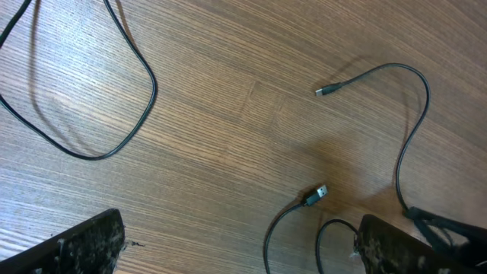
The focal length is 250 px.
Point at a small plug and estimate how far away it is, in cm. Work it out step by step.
Pixel: (316, 194)
Edge pixels: (302, 204), (326, 188)
Apparent size = sqrt((326 - 302)^2 + (204 - 188)^2) = 29 px
Actual size ≈ 3.4 cm
Depth = focal length * actual size / apparent size = 250 * 3.4 / 29 = 29.3 cm
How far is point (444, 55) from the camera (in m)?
0.305
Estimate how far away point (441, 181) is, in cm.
32.7
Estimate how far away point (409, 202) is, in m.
0.320
